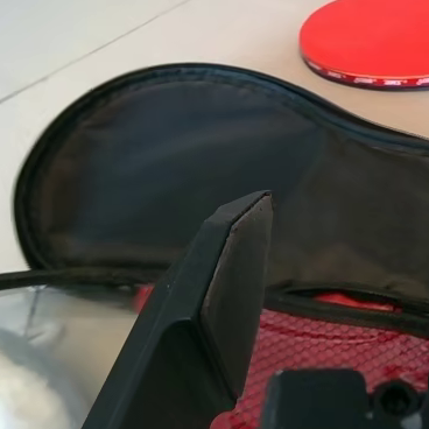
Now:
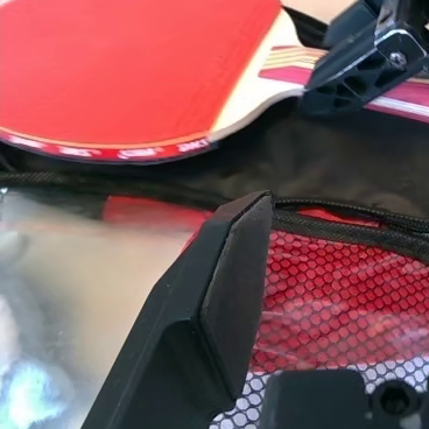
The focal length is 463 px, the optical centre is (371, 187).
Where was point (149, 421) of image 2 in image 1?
on the gripper
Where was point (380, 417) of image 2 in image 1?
on the gripper
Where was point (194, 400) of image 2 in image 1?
on the gripper
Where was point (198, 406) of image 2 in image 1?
on the gripper
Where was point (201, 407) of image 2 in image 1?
on the gripper
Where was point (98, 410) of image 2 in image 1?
on the gripper
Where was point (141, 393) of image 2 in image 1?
on the gripper
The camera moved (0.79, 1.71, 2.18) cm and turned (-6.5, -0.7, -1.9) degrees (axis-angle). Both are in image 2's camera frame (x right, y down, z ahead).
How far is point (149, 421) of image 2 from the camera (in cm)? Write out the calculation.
In image 1: it moves with the camera, so can't triangulate
Depth by eye ≈ 7.0 cm
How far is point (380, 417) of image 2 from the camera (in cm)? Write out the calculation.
In image 1: it moves with the camera, so can't triangulate
Depth by eye ≈ 5.9 cm
